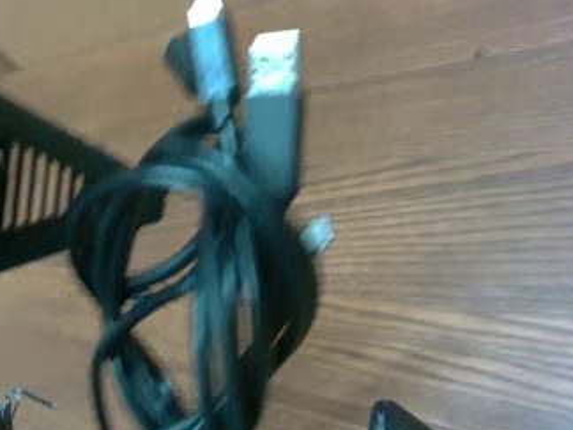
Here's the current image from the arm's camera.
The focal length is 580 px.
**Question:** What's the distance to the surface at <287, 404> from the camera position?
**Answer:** 40.3 cm.

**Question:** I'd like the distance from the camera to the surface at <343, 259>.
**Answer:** 44.5 cm.

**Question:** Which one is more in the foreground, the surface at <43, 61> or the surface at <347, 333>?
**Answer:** The surface at <347, 333>.

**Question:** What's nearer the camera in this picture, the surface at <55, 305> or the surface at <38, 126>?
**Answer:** The surface at <38, 126>.

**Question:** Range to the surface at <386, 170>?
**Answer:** 47.2 cm.

